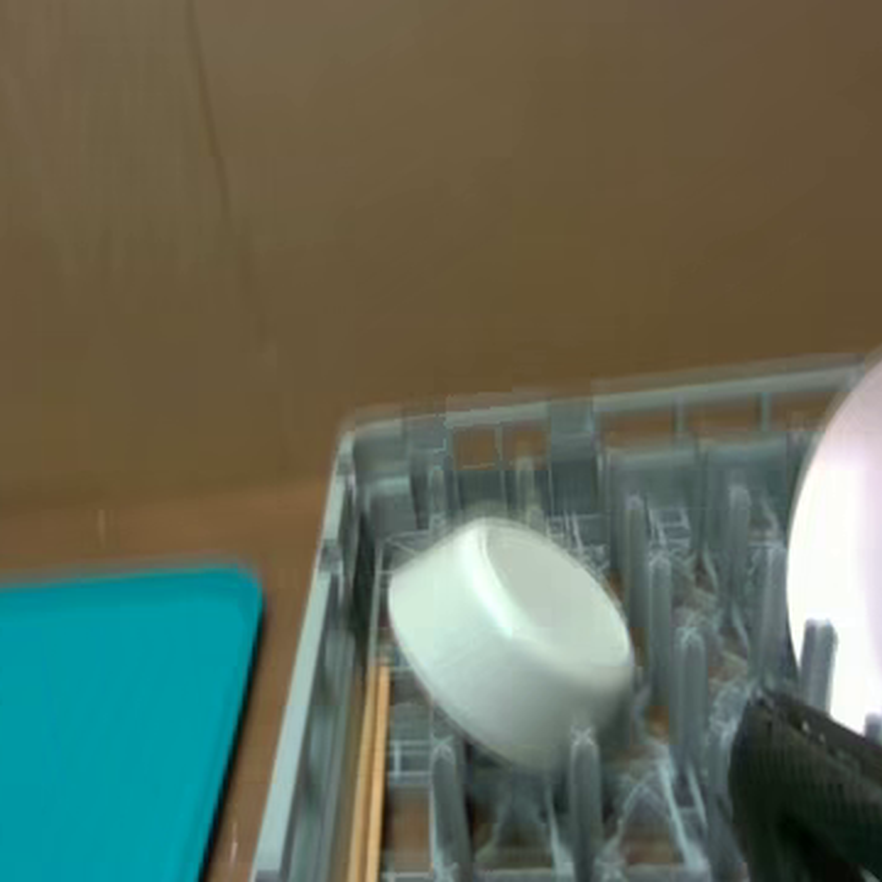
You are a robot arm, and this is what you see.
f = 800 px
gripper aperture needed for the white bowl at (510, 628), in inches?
Best guess: 3.9 in.
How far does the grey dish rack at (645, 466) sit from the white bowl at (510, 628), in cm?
24.2 cm or so.
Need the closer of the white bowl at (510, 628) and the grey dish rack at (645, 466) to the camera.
The white bowl is nearer.
